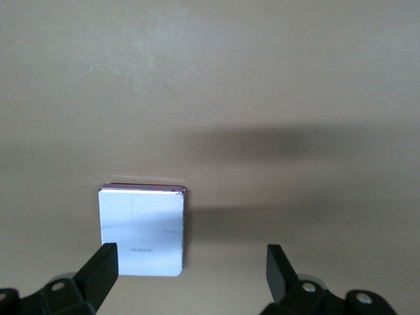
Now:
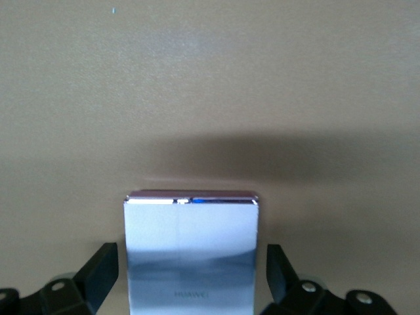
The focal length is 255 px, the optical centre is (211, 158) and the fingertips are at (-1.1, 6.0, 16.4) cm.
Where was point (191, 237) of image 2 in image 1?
[141, 214]
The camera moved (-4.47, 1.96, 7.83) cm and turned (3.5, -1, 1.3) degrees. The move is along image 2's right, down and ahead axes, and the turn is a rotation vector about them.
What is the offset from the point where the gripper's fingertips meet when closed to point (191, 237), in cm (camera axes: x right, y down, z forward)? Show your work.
Match in image 1: (141, 214)
Lens distortion: small
With the camera's turn undone = (141, 214) rotated by (-3.5, 1, -1.3) degrees = (146, 232)
Disparity in x = 146 - 191 = -45 px
Pixels from centre = 146 - 211 = -65 px
Depth = (focal length × move right - pixels from centre × move ahead) / disparity = (255 × (-4.47) - (-65) × 7.83) / (-45) = (-1139.85 - (-508.95)) / (-45) = -630.9 / (-45) = 14.0 cm
Right of the camera = (x - centre x) × depth / focal length = (191 - 211) × 14.0 / 255 = -1.1 cm
Down from the camera = (y - centre y) × depth / focal length = (237 - 158) × 14.0 / 255 = 4.3 cm
Offset = (right, down, depth) - fingertips = (-1.1, 4.3, 14.0) - (-1.1, 6.0, 16.4) = (0.0, -1.7, -2.4) cm
If I closed now, would that point be between the fingertips? no
